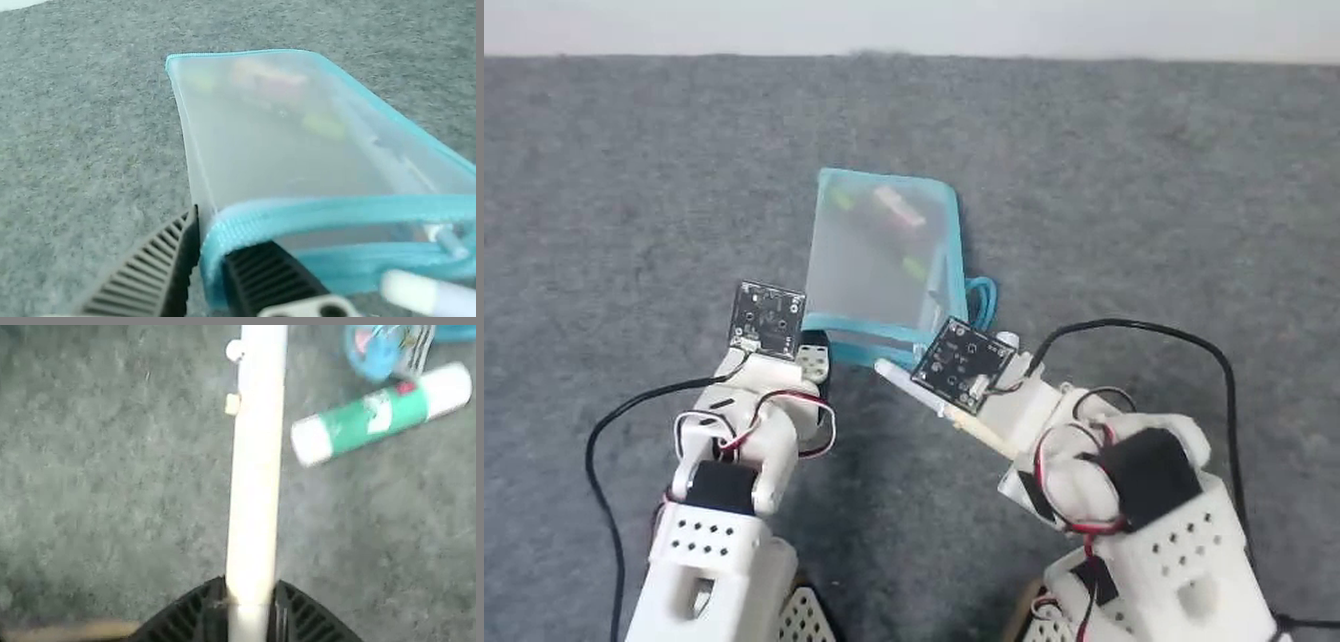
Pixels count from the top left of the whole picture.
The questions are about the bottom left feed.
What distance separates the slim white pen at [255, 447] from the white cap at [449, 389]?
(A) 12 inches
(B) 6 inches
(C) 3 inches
B
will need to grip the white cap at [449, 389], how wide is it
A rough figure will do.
1 inch
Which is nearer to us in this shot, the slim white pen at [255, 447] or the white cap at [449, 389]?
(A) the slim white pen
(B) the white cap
A
